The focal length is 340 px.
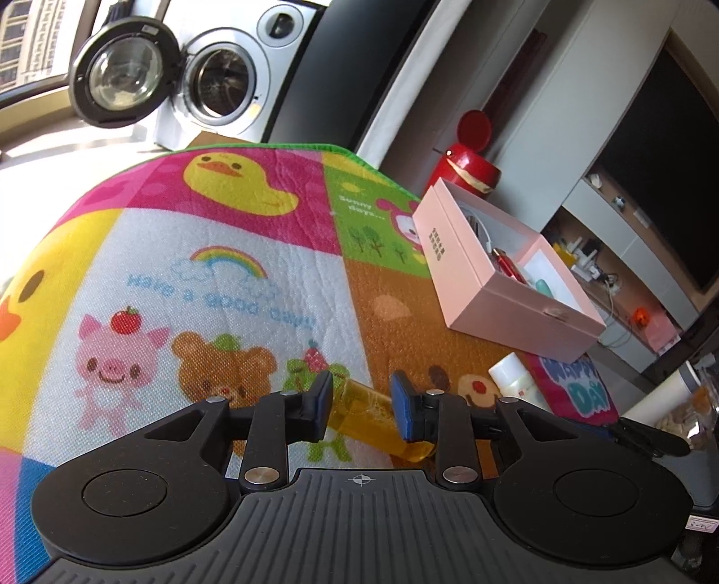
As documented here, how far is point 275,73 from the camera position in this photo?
1.052 m

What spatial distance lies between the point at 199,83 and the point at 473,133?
1.248 m

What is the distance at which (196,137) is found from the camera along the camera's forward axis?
1.231ft

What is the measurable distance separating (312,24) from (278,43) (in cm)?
14.9

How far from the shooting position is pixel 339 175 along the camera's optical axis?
429mm

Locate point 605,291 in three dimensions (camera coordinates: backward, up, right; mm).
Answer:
(-1977, 41, 1780)

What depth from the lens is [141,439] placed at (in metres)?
0.065

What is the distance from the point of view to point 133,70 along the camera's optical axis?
951 millimetres

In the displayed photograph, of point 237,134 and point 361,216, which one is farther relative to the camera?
point 237,134

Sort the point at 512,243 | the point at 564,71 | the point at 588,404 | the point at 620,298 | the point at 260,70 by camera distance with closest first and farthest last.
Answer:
the point at 588,404
the point at 512,243
the point at 260,70
the point at 564,71
the point at 620,298

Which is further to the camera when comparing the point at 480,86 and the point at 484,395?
the point at 480,86

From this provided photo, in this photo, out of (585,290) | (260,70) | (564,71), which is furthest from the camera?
(585,290)

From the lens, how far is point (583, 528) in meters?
0.039

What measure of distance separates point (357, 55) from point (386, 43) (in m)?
0.116

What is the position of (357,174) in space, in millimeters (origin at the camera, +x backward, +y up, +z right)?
(-454, 173, -5)

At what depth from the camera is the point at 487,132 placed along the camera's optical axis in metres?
1.300

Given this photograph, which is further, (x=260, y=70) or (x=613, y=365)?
(x=613, y=365)

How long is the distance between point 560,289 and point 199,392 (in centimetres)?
42.8

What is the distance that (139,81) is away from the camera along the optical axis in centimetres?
100.2

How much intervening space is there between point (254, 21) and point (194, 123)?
0.519m

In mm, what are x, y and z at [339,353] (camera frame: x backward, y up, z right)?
(-216, -36, -13)

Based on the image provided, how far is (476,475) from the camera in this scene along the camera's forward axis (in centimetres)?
6.1

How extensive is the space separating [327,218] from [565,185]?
5.485ft
